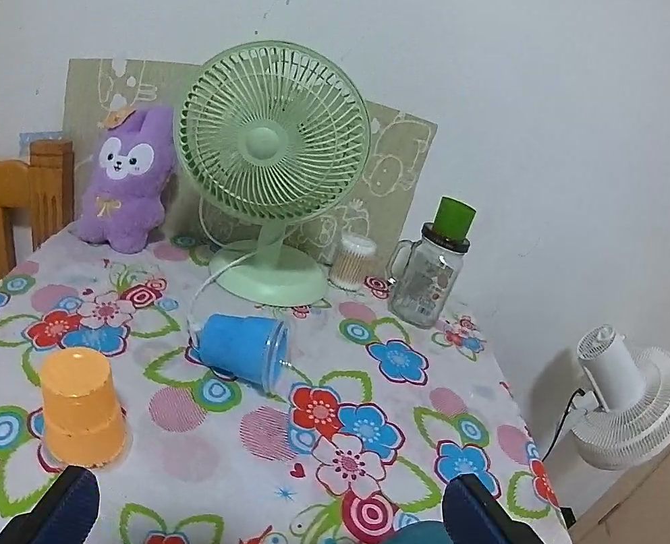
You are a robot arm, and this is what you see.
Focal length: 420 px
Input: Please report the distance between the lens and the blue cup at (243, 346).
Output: about 372 millimeters
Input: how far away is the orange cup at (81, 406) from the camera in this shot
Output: about 229 millimeters
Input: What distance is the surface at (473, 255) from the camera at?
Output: about 741 millimeters
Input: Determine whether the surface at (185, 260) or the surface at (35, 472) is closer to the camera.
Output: the surface at (35, 472)
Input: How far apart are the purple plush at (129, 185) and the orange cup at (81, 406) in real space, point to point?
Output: about 403 millimeters
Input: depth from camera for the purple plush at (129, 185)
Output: about 542 millimeters
